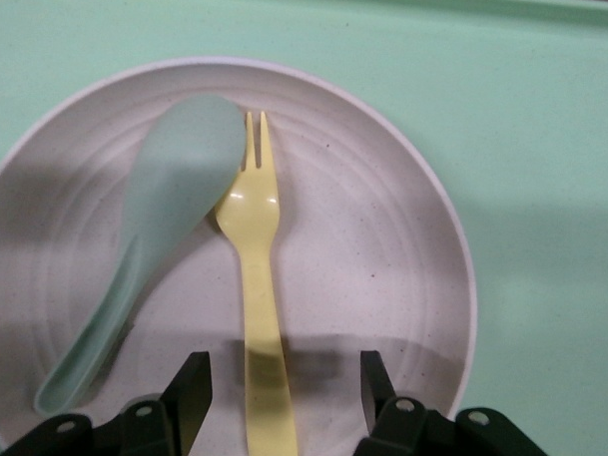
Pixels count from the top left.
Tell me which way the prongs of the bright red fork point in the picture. The fork is yellow; prongs point up
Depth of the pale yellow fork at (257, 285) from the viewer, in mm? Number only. 157
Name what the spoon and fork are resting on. A round plate
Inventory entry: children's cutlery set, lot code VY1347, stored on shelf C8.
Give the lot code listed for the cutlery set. The lot code of the cutlery set is VY1347.
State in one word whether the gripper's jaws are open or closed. Open
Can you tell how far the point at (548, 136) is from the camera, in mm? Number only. 164
